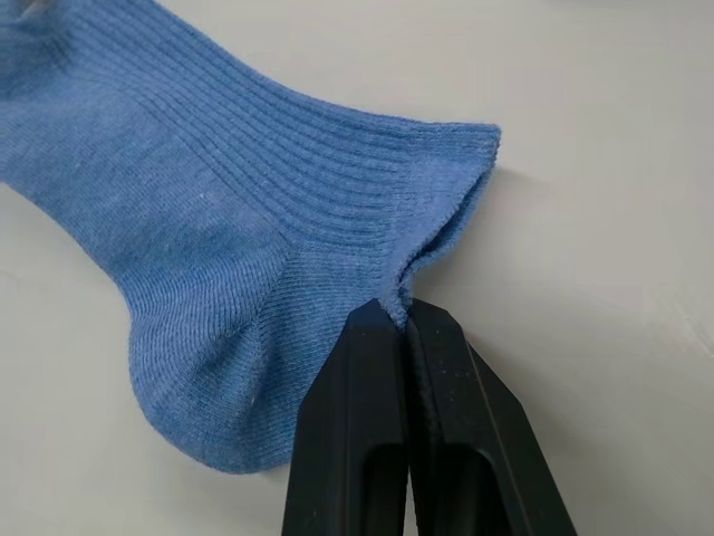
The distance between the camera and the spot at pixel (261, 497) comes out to 8.9 centimetres.
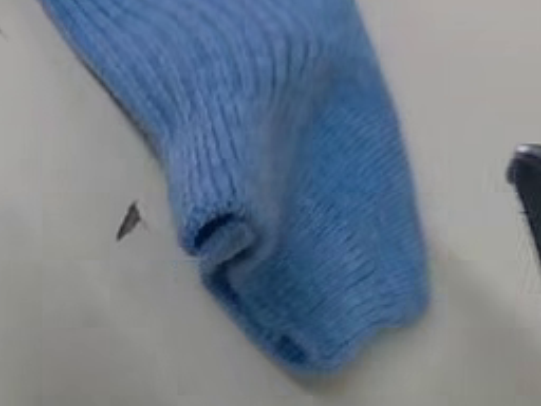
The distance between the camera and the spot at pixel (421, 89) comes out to 16.5 centimetres.
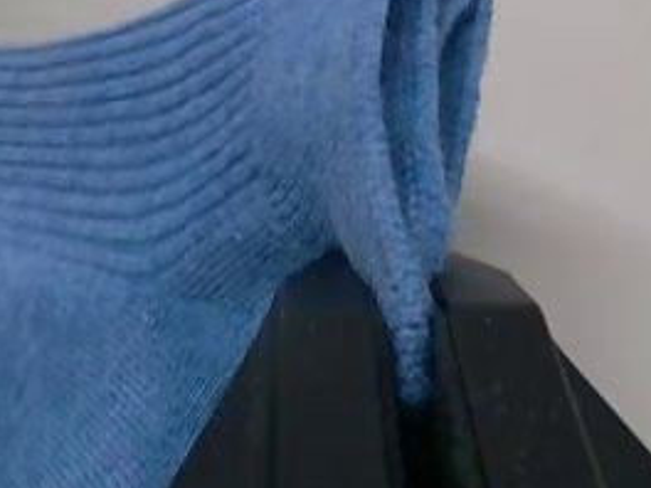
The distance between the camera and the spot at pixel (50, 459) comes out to 11.1 centimetres.
